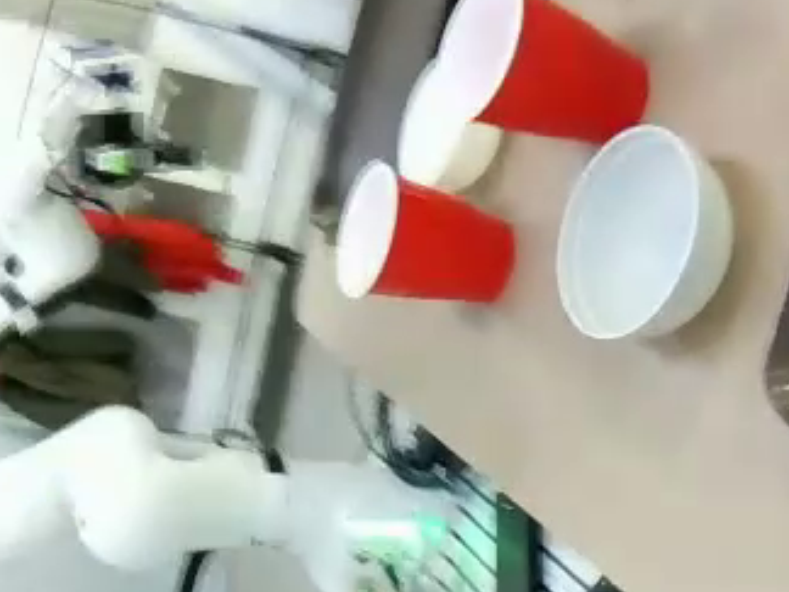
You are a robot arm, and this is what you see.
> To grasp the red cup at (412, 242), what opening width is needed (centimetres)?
about 7.9 cm
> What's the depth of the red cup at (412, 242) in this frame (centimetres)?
about 58.7 cm
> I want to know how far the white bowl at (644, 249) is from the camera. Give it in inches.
about 18.2 in
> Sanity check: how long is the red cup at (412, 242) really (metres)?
about 0.131 m
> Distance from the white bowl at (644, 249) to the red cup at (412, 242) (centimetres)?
about 17.7 cm
